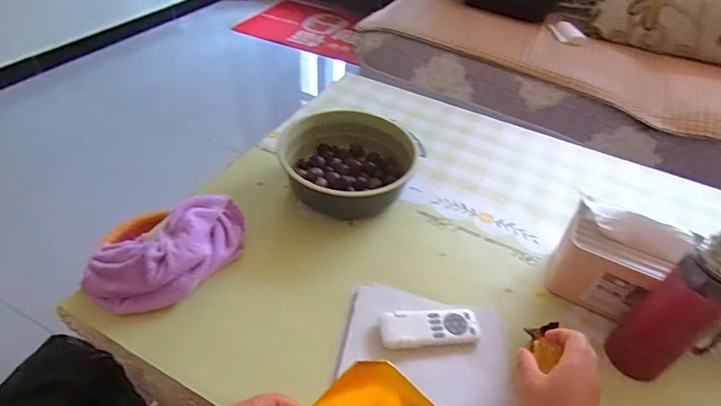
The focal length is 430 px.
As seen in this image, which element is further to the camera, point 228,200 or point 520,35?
point 520,35

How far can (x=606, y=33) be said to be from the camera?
1515 mm

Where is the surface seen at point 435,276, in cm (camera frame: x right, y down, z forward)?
(10.9, 10.8, 63.6)

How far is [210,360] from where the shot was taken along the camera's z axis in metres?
0.578

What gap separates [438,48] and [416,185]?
808 millimetres

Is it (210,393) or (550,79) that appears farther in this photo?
(550,79)

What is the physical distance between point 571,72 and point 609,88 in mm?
118

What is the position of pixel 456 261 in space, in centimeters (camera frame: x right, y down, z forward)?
(14.5, 8.9, 65.2)

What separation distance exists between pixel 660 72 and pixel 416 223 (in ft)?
3.894

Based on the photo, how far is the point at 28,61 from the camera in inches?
72.92

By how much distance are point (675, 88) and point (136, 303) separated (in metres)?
1.539

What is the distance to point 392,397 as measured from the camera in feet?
1.424

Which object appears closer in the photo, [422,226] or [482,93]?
[422,226]

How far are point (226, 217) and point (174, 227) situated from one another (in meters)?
0.073

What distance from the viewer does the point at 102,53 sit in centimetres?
216.9

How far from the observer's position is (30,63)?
6.086 feet

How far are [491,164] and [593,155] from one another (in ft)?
0.716

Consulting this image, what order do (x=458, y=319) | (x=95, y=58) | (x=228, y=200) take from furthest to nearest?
(x=95, y=58) > (x=228, y=200) > (x=458, y=319)

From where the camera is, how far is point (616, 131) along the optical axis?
1.235 meters

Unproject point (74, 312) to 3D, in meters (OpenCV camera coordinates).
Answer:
(-0.351, 0.134, 0.535)

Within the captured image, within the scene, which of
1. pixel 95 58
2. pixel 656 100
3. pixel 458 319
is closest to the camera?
pixel 458 319

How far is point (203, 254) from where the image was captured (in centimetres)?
57.8

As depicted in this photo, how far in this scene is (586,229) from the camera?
0.565m
